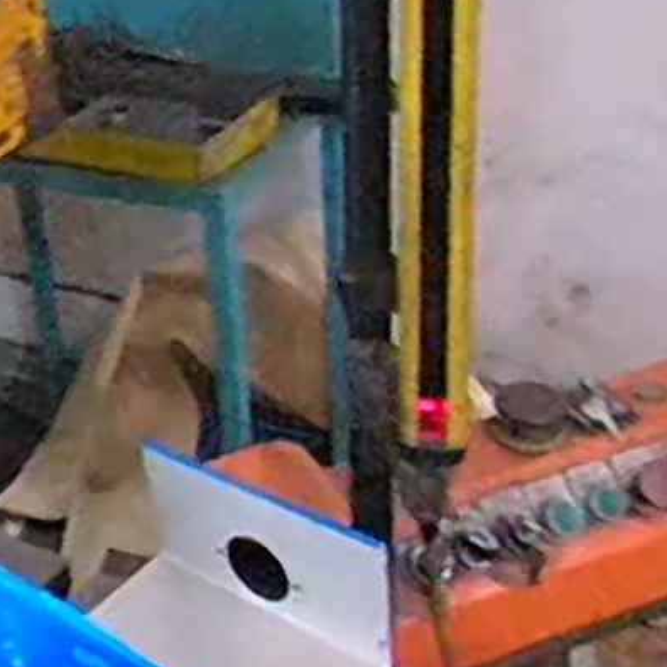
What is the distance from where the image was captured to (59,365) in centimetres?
246.1

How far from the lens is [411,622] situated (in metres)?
0.980

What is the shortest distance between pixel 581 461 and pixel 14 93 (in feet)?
2.550

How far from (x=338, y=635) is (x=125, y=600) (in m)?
0.144

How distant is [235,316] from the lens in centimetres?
152.5

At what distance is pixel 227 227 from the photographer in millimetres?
1458

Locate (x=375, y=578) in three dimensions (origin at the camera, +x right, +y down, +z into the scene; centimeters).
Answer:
(1.7, 11.1, 57.3)

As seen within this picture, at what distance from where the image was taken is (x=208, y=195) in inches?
55.61

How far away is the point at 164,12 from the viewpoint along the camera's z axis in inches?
68.27

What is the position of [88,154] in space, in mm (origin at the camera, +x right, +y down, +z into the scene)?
(-306, -224, 1468)

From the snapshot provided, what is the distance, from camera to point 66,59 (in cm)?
162.1

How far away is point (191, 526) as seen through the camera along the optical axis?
63.7 cm

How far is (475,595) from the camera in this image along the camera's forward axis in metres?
0.988

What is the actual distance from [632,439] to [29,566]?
1.702ft

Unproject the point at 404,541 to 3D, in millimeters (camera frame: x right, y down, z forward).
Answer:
(51, 158, 962)
